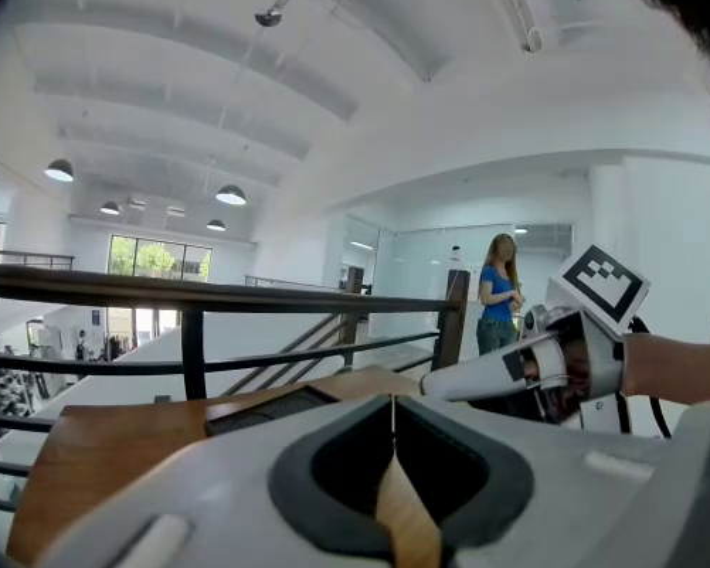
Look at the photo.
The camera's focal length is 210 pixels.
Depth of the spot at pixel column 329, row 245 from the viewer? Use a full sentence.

The distance from the camera to the spot at pixel column 329, row 245 is 3.38 m.

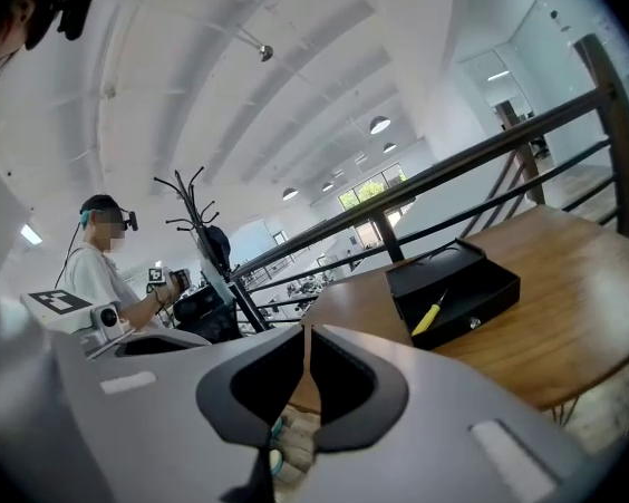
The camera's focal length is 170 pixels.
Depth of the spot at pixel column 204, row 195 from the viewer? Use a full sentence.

The distance from the camera to the spot at pixel column 204, row 195 is 3.87 m.

